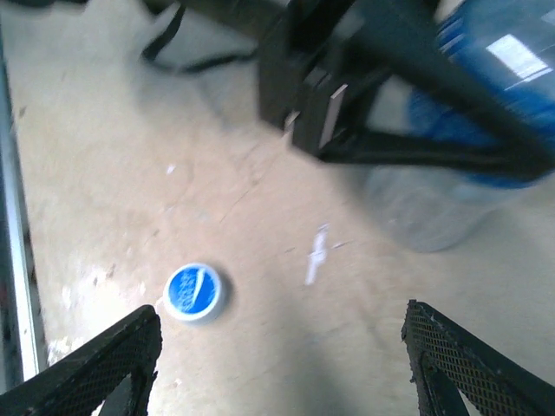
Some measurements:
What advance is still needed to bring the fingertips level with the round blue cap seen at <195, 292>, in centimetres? 6.3 cm.
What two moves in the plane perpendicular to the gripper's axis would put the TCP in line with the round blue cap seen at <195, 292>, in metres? 0.044 m to the left, then 0.046 m down.
